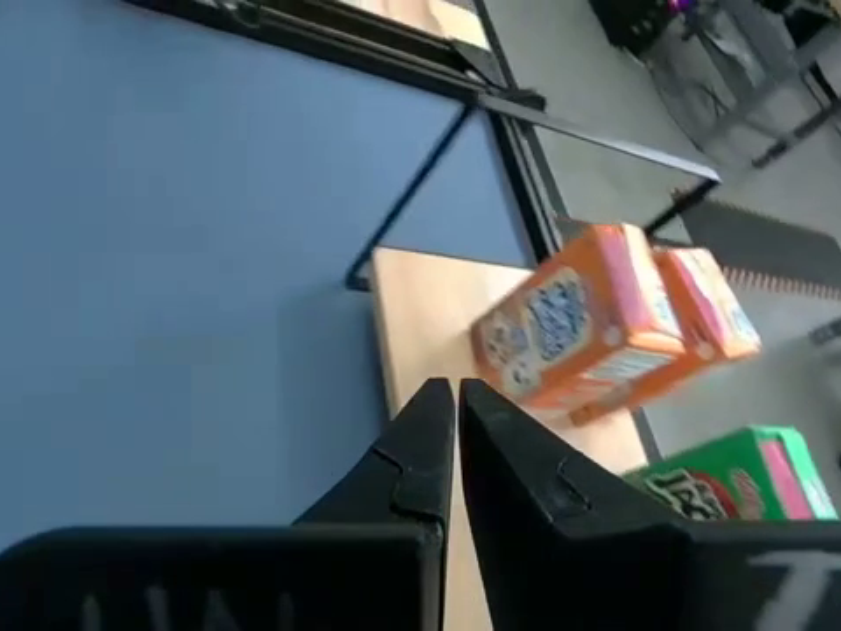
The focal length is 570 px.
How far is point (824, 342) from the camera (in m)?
2.505
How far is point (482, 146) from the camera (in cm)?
59.4
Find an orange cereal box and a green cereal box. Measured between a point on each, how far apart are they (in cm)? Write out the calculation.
Orange cereal box: pixel (580, 332), depth ≈ 30.0 cm
Green cereal box: pixel (740, 479), depth ≈ 28.3 cm
Offset in the image plane ≈ 10.5 cm
Depth offset = 30.0 − 28.3 = 1.7 cm
Straight-line distance = √(offset in the image plane² + depth offset²) = √(10.5² + 1.7²) = 10.6 cm
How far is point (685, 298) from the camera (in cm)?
32.3
